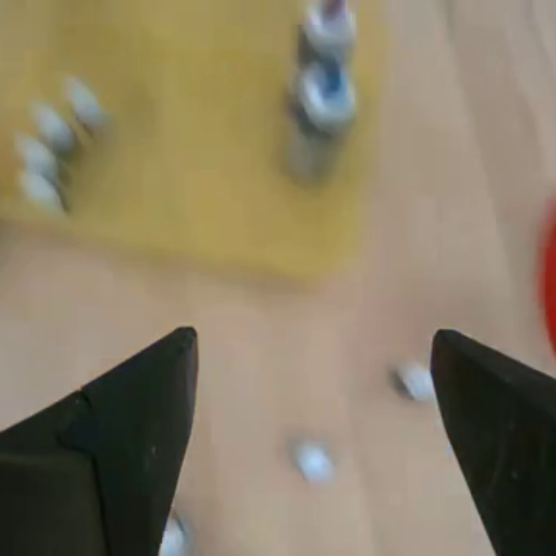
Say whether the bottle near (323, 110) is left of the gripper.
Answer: No.
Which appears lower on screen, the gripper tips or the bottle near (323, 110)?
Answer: In the frame, the gripper tips appear lower than the bottle near (323, 110).
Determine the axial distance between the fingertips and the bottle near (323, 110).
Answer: It's 203 millimetres.
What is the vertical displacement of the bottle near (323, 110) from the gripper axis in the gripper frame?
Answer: Nudge it 43 millimetres up.
